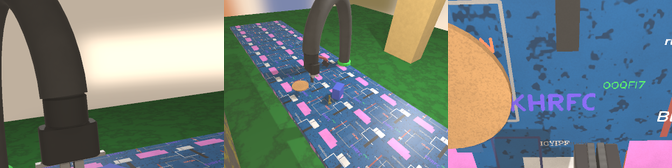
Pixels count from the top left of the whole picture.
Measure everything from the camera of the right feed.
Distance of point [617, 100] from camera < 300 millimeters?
Yes
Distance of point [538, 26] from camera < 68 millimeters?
No
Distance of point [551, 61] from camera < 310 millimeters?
Yes
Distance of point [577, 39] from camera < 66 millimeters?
No
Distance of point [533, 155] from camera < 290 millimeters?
Yes
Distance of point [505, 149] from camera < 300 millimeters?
Yes
